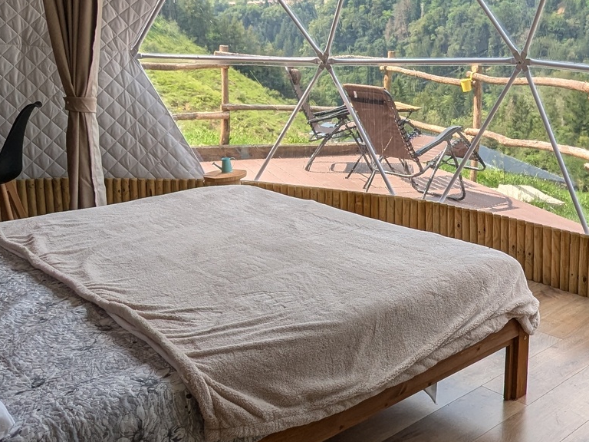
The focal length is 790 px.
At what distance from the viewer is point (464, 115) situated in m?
5.48

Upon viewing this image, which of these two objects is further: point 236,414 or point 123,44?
point 123,44

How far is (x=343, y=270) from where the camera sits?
2956 mm

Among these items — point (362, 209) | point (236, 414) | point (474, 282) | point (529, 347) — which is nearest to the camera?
point (236, 414)

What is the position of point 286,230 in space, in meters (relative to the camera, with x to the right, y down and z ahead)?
(-0.02, 0.04, 3.51)

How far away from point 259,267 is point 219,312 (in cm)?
45

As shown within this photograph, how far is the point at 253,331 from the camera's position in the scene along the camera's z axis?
2468 millimetres

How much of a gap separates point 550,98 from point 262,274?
9.37 feet

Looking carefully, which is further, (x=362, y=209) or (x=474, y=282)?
(x=362, y=209)

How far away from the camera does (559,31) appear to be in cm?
462

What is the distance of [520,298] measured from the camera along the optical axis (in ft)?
10.2

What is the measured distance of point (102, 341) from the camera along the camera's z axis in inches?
96.9

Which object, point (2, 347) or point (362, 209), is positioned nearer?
point (2, 347)

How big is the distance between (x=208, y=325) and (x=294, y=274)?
518 mm

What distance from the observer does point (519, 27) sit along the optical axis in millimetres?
4880

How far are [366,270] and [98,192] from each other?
9.40 ft

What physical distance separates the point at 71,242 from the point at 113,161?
2572mm

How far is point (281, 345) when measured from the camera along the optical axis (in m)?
2.42

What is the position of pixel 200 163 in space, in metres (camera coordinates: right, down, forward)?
(-0.69, -0.44, 6.08)

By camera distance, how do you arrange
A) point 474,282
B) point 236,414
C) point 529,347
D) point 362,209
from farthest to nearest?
point 362,209, point 529,347, point 474,282, point 236,414

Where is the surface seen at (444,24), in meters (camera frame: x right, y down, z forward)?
(1.06, -1.38, 5.38)

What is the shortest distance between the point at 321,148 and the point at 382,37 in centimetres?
100

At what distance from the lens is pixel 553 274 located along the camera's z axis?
14.9 feet
